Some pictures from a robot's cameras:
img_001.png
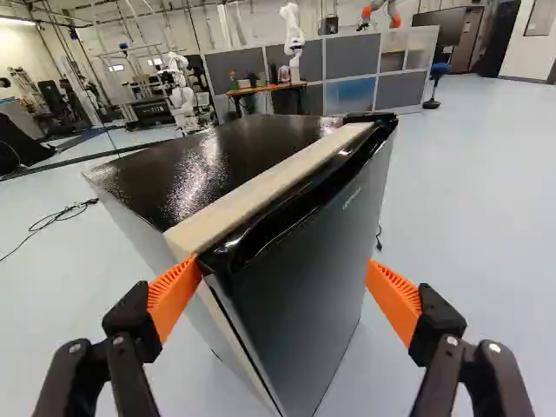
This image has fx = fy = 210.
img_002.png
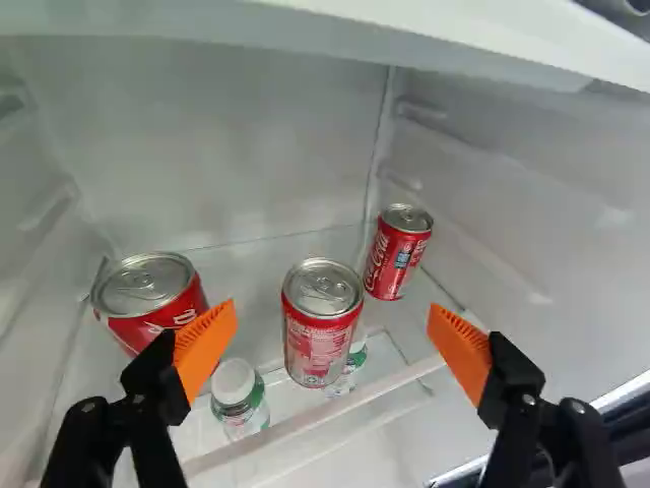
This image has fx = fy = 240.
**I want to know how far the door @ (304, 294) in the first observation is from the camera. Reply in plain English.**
The distance from the camera to the door @ (304, 294) in the first observation is 0.298 m.

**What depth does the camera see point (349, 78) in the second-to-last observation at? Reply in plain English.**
In camera coordinates, point (349, 78) in the second-to-last observation has a depth of 3.196 m.

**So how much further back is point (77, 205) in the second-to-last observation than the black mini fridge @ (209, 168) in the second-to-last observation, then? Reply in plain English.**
Taking the black mini fridge @ (209, 168) in the second-to-last observation as the reference, point (77, 205) in the second-to-last observation is farther away by 1.741 m.

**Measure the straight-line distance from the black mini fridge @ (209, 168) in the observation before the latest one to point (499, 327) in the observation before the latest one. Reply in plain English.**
From the black mini fridge @ (209, 168) in the observation before the latest one to point (499, 327) in the observation before the latest one it is 1.202 m.

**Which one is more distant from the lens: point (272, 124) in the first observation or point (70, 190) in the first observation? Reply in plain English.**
Of the pair point (272, 124) in the first observation and point (70, 190) in the first observation, the one farther out is point (70, 190) in the first observation.

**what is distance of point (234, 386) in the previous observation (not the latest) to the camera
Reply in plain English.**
The estimated depth of point (234, 386) in the previous observation (not the latest) from the camera is 0.728 m.

